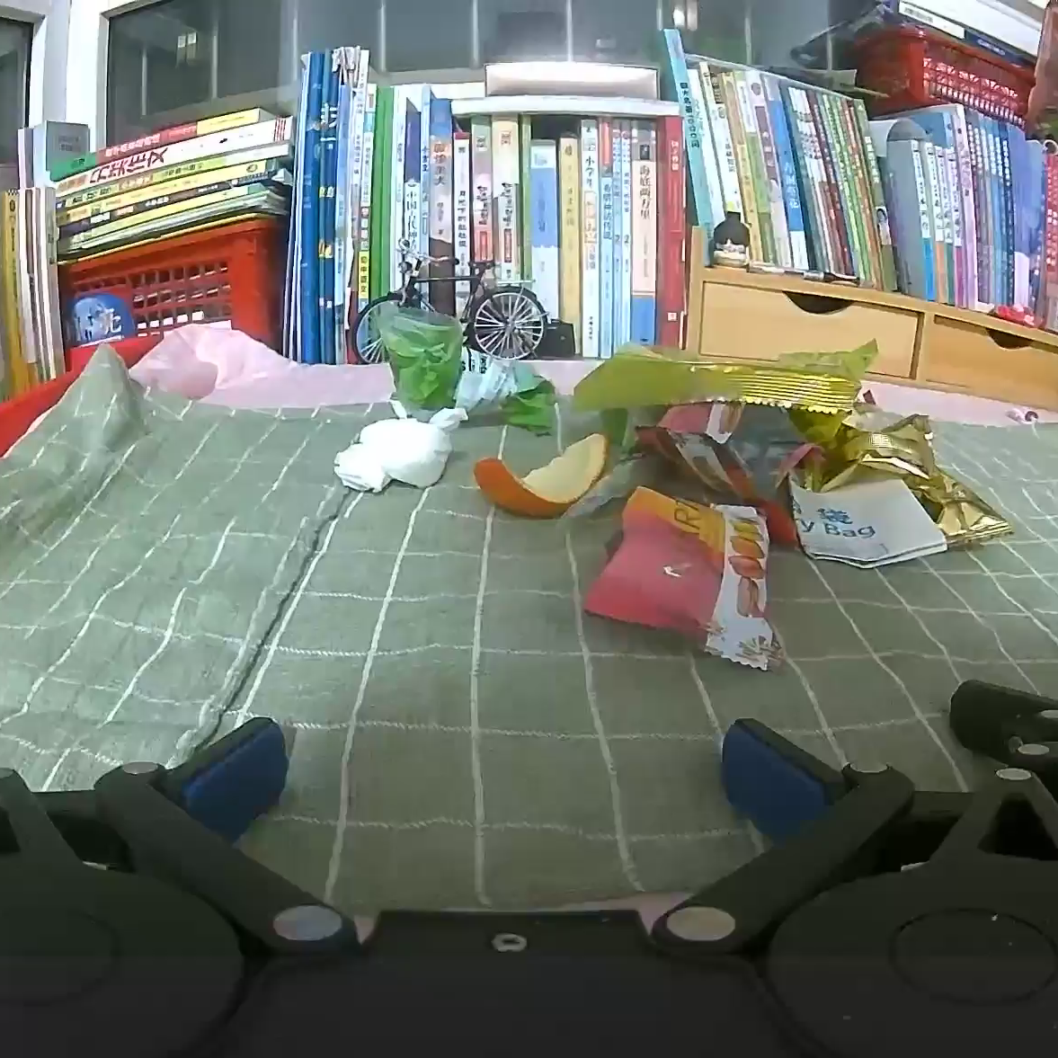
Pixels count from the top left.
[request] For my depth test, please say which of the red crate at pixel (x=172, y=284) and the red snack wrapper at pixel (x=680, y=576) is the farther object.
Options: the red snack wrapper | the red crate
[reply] the red crate
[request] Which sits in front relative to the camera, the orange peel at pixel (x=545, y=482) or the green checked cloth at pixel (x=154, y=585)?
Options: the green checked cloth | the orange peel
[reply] the green checked cloth
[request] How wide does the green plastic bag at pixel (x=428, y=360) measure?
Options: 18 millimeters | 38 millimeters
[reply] 38 millimeters
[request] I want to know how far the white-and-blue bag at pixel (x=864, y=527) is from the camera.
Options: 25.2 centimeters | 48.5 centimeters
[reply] 25.2 centimeters
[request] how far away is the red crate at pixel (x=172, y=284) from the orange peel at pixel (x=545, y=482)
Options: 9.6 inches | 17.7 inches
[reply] 17.7 inches
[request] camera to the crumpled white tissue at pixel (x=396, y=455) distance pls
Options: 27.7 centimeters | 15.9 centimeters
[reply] 27.7 centimeters
